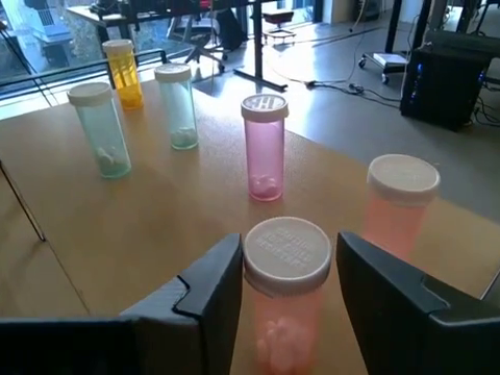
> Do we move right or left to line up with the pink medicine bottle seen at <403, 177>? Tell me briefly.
My answer: right.
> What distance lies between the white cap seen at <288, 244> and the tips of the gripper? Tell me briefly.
approx 0.6 in
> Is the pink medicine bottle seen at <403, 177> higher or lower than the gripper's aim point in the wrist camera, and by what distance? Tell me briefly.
You need 0.6 in up.
